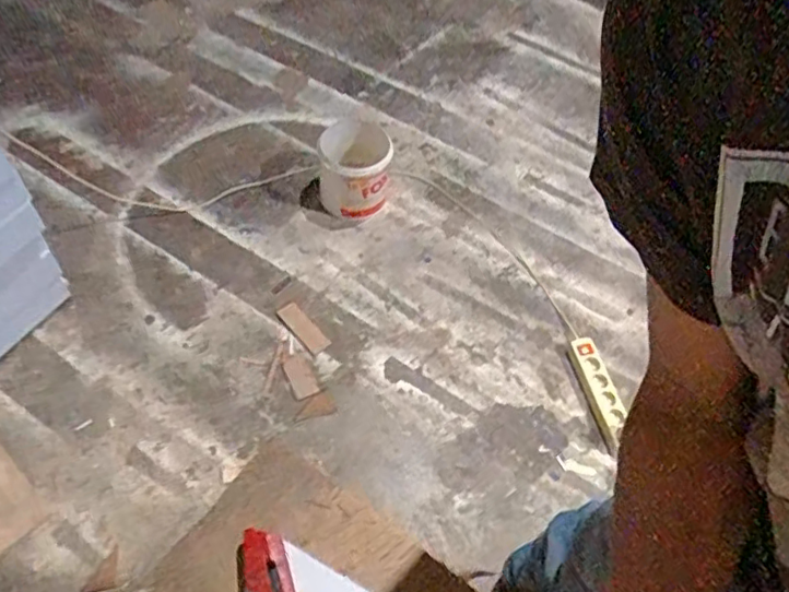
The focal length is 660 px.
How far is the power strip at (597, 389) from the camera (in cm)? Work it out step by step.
Endpoints: (573, 338), (619, 446)
Actual size ≈ 26.8 cm
Size in the image = √((619 − 573)² + (446 − 338)²) = 117 px
Distance from the camera = focal length × actual size ÷ size in the image = 660 × 26.8 ÷ 117 = 151.2 cm
